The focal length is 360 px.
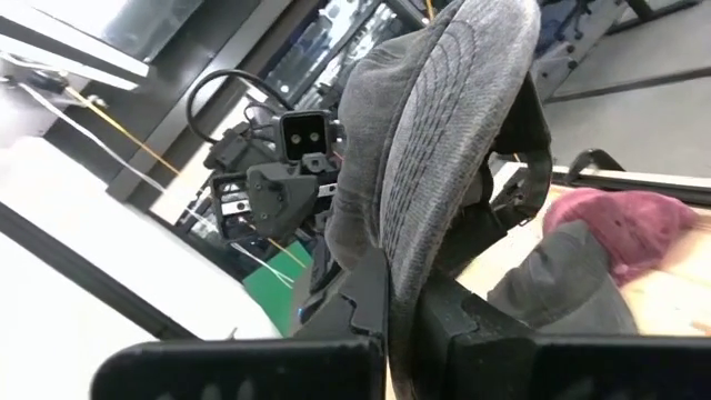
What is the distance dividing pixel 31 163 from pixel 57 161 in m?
0.208

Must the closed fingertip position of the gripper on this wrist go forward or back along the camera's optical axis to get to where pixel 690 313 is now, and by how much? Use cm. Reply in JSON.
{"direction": "forward", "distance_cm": 26.0}

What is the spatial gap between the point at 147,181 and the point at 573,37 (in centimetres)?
432.8

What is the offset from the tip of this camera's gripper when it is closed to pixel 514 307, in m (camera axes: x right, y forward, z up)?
(0.195, 0.376, -0.126)

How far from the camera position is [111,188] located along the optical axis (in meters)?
3.585

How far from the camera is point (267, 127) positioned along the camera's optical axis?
37.0 cm

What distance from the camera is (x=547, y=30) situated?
337.6cm

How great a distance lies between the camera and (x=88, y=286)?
0.672m

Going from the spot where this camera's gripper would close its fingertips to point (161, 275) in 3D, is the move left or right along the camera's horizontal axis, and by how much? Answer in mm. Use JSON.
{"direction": "left", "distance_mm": 1868}

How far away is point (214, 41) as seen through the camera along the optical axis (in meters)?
3.447

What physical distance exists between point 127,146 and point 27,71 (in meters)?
0.905

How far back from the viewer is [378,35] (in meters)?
3.647

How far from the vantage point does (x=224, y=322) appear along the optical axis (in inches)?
132.25

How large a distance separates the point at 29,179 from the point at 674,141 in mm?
4604

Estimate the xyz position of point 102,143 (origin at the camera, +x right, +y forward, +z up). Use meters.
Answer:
(-2.547, 3.491, 0.552)

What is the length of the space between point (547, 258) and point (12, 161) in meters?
4.239

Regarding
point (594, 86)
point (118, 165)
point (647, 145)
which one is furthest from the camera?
point (118, 165)

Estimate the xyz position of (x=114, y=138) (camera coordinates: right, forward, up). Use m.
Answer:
(-2.446, 3.519, 0.611)

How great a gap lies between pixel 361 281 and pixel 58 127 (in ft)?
14.881

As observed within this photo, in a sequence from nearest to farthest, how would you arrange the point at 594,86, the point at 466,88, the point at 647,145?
the point at 466,88 < the point at 647,145 < the point at 594,86

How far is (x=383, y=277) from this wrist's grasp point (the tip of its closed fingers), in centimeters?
2.7

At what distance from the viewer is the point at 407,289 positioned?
82 millimetres

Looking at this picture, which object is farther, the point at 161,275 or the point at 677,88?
the point at 161,275

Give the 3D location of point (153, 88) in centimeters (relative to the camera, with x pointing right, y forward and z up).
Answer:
(-202.9, 346.6, 108.7)

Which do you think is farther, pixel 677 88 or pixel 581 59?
pixel 581 59

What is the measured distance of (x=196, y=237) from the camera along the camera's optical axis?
3.784m
